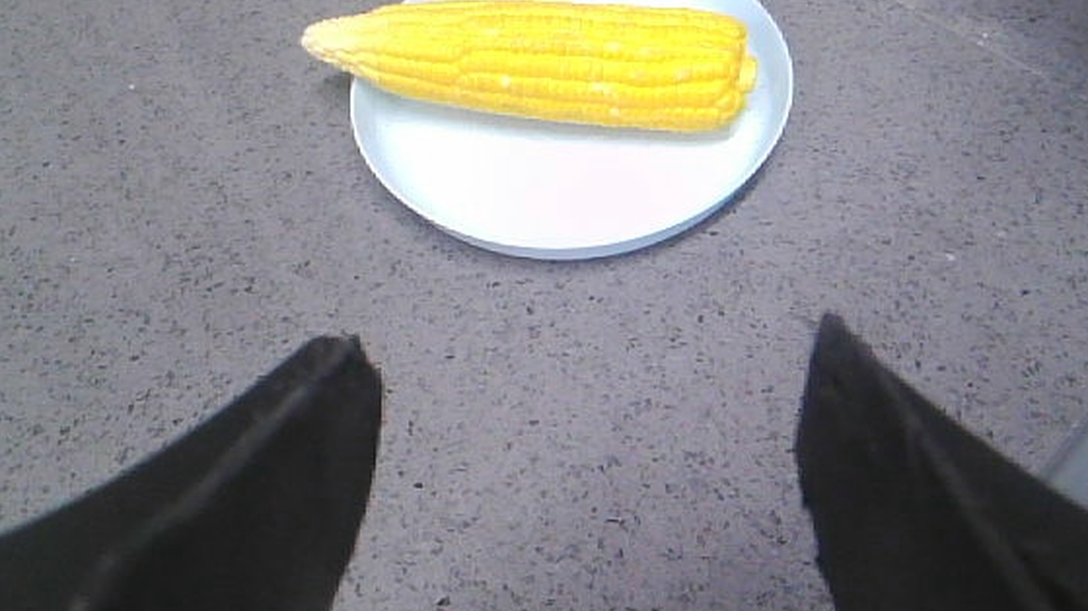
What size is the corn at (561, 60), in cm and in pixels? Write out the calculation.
Actual size ≈ 18.4 cm
Edge pixels: (302, 40), (754, 75)
Size in the image = √((754 - 302)² + (75 - 40)²) = 453 px
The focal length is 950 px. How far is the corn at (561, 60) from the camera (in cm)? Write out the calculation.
Depth = focal length · actual size / size in the image = 950 · 18.4 / 453 = 38.6 cm
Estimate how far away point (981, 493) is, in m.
0.081
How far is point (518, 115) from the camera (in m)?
0.406
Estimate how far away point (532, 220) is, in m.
0.368
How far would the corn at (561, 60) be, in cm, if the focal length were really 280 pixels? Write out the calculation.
Depth = focal length · actual size / size in the image = 280 · 18.4 / 453 = 11.4 cm
